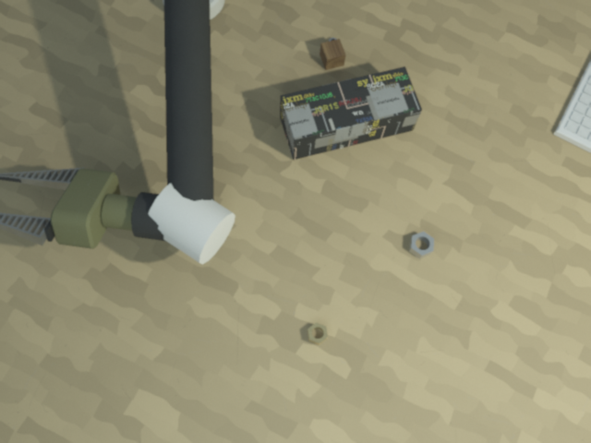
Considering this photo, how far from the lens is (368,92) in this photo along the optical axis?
3.181ft

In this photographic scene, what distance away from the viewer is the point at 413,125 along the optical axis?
1.009 meters

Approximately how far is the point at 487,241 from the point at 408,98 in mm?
241

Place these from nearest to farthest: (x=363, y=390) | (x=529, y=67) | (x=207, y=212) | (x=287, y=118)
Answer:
(x=207, y=212)
(x=363, y=390)
(x=287, y=118)
(x=529, y=67)

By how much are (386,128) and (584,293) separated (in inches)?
14.70

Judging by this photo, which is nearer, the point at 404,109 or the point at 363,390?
the point at 363,390

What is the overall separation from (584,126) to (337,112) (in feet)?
1.296

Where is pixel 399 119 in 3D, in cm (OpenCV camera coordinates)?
(15.4, -15.1, 97.4)

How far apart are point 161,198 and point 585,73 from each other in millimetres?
709

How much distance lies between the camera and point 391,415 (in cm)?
87.9

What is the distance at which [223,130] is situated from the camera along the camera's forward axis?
1.017 meters

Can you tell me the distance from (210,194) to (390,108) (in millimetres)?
303

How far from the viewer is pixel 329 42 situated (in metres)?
1.040

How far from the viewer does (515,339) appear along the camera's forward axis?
0.920m

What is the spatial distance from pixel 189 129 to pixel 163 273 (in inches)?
8.74

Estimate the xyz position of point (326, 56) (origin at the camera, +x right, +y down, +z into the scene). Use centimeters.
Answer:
(4.9, -25.9, 103.1)

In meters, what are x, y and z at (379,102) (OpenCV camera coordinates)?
(0.123, -0.174, 0.964)

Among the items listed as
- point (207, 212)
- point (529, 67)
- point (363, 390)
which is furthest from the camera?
point (529, 67)

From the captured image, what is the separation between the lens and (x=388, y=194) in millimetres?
989

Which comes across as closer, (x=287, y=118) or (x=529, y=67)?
(x=287, y=118)

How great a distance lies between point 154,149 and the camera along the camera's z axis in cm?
100.2

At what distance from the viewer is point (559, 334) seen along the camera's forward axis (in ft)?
3.031
